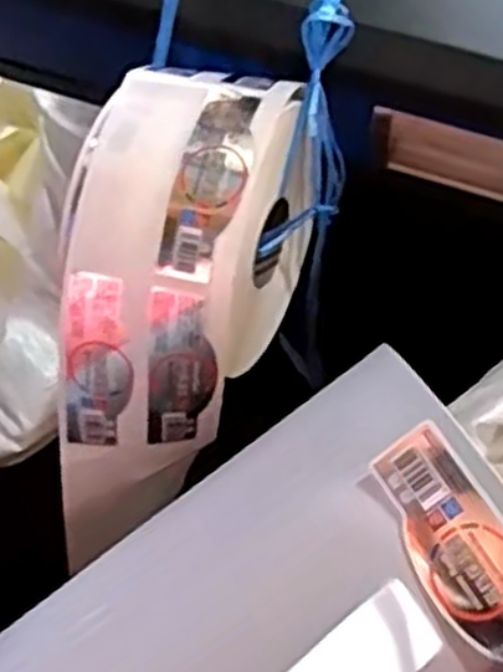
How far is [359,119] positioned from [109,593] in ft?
0.78

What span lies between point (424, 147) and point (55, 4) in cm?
19.6

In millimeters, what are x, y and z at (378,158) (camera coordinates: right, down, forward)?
(63, -89, 449)

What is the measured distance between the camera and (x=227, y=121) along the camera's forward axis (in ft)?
1.23

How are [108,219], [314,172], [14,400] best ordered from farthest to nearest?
[14,400] → [314,172] → [108,219]

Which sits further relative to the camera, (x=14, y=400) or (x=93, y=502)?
(x=14, y=400)

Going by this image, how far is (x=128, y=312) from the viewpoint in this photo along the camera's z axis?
38.8 cm

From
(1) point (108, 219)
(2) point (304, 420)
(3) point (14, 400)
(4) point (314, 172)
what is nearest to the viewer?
(2) point (304, 420)

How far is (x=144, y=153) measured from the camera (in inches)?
15.11

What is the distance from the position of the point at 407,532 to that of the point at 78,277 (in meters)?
0.18

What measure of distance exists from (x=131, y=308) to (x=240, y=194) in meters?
0.07

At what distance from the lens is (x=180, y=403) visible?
0.41 metres

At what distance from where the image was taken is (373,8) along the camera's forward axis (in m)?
0.40

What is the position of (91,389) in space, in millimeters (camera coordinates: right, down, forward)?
(-68, 22, 406)

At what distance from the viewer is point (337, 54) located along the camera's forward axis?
401 millimetres

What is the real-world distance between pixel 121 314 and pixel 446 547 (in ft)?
0.57

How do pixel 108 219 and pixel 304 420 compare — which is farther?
pixel 108 219

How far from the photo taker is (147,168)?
382 mm

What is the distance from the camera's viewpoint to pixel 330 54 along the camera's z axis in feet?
1.31

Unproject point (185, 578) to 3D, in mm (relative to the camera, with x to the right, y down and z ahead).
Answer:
(-22, 82, 323)

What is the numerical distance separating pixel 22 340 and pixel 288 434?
0.34m

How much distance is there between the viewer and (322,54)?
401 millimetres
